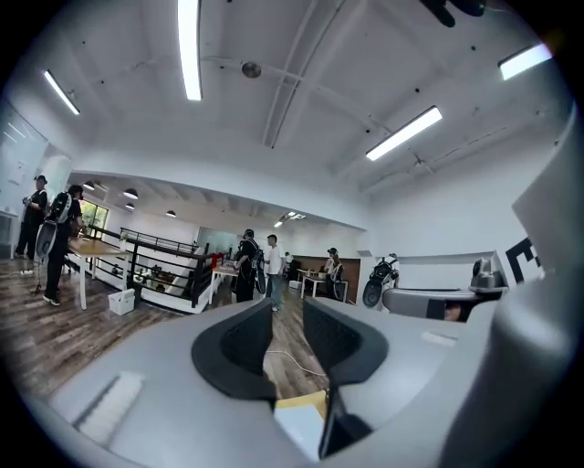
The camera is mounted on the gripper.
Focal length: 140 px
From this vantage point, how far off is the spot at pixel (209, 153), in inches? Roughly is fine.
roughly 90 inches
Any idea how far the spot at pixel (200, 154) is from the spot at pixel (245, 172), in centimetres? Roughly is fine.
roughly 99 centimetres
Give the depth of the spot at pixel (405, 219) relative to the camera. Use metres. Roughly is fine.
roughly 2.58 metres
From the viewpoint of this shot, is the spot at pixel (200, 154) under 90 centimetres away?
nope
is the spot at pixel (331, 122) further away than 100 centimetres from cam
yep
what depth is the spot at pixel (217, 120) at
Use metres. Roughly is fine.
roughly 2.18 metres
